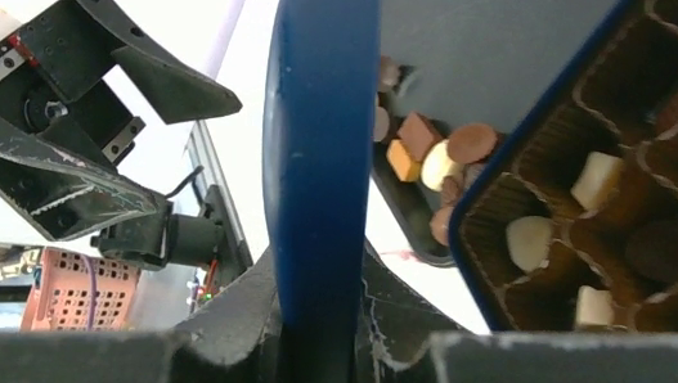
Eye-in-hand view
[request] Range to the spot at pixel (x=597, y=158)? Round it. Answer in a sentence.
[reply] The camera sees the spot at pixel (x=597, y=158) at a depth of 24 cm.
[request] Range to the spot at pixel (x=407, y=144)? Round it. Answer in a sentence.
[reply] The camera sees the spot at pixel (x=407, y=144) at a depth of 39 cm.
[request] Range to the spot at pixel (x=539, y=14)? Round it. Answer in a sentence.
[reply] The camera sees the spot at pixel (x=539, y=14) at a depth of 32 cm.
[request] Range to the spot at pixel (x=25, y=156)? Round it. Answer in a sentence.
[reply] The camera sees the spot at pixel (x=25, y=156) at a depth of 27 cm.
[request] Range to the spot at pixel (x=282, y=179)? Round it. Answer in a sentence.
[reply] The camera sees the spot at pixel (x=282, y=179) at a depth of 6 cm.
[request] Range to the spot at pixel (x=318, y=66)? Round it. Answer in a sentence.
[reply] The camera sees the spot at pixel (x=318, y=66) at a depth of 6 cm.
